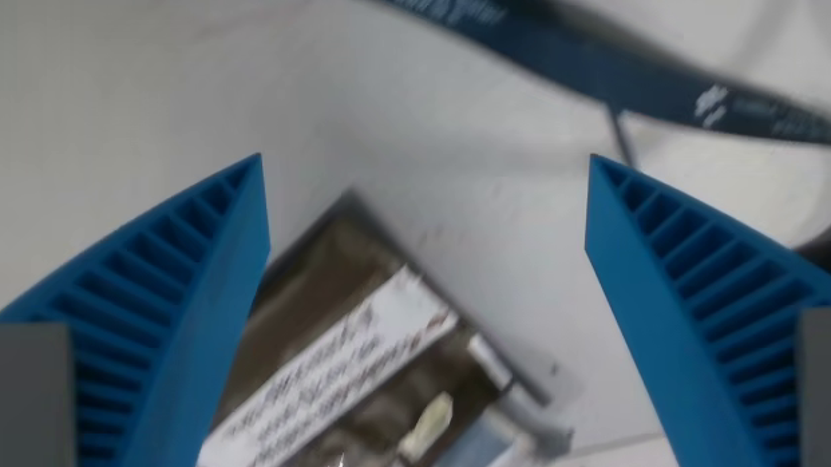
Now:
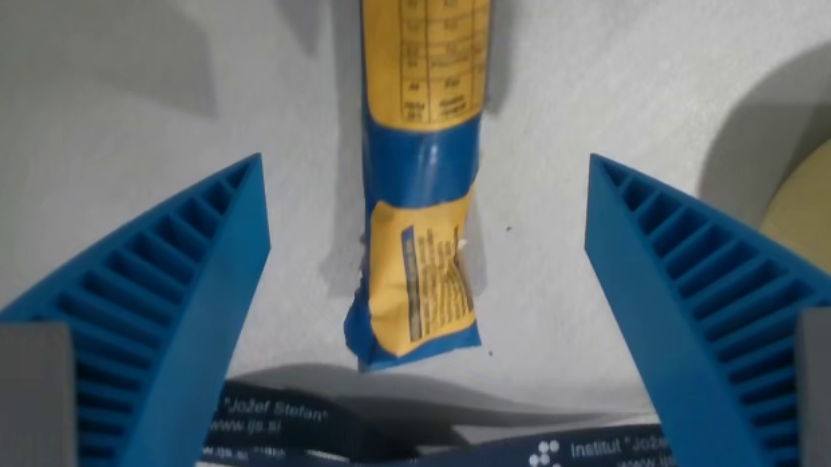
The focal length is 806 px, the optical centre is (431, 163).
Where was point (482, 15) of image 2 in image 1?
out of view
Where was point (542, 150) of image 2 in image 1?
out of view
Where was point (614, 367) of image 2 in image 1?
[791, 46]
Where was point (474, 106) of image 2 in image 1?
out of view
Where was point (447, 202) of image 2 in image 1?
out of view
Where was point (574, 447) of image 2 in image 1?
[737, 102]
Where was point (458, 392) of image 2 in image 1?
[651, 28]
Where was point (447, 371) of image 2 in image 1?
[652, 3]
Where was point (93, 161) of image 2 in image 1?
out of view
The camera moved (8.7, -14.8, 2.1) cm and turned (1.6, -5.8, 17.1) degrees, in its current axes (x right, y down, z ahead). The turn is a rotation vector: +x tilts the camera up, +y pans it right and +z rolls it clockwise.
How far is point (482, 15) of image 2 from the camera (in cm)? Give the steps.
Match in image 1: out of view, so can't triangulate
Depth by eye ~ 19.5 cm
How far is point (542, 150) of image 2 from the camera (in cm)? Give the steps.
Match in image 1: out of view, so can't triangulate
Depth by eye ~ 24.4 cm
